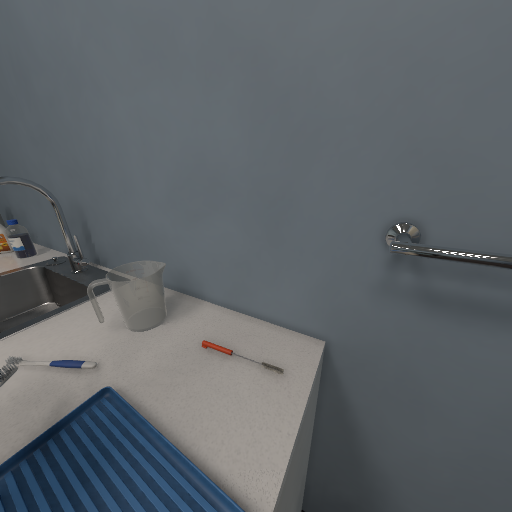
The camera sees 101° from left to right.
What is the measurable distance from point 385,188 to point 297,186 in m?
0.145

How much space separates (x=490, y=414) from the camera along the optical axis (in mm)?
373

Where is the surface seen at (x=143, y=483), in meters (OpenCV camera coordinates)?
(-0.140, 0.283, 0.262)

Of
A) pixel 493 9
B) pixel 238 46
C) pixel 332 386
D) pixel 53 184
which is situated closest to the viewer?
pixel 493 9

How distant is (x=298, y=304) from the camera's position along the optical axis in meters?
0.488

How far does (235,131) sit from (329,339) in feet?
1.606

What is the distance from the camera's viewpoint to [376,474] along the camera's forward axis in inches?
21.66

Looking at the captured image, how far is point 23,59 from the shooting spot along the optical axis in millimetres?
675

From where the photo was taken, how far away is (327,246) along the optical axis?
410 millimetres

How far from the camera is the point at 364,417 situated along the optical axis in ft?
1.662

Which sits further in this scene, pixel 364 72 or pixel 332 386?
pixel 332 386

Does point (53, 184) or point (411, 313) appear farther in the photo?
point (53, 184)

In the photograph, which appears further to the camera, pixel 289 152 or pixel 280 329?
pixel 280 329

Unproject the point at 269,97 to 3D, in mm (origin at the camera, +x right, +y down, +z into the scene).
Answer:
(24, -279, 371)

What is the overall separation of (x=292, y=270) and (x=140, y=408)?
37.1cm

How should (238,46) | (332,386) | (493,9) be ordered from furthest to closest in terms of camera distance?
1. (332,386)
2. (238,46)
3. (493,9)

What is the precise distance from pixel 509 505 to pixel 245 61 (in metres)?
0.975

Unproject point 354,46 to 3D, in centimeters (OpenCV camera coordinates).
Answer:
(13.9, -29.5, 29.7)

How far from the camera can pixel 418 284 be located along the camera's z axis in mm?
358

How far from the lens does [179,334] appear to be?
0.512 metres

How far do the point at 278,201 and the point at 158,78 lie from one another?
0.384m

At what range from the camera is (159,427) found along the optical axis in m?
0.326

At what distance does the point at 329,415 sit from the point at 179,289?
0.561m
